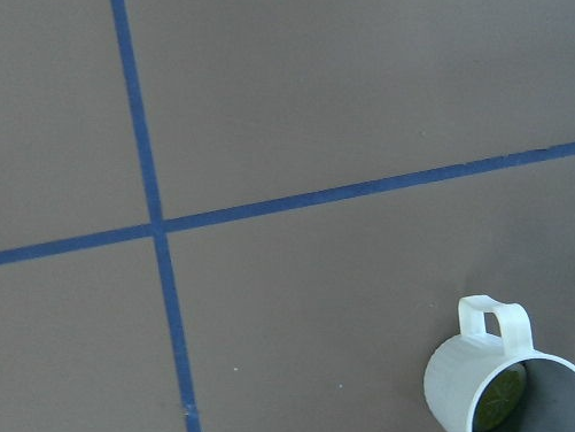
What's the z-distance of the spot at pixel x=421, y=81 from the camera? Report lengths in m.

0.390 m

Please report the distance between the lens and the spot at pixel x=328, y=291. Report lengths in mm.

380 mm

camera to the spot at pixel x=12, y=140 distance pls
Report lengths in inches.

14.7 in

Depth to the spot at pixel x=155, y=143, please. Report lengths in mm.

378 mm

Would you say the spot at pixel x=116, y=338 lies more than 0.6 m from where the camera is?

No

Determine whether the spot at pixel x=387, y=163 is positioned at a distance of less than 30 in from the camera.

Yes

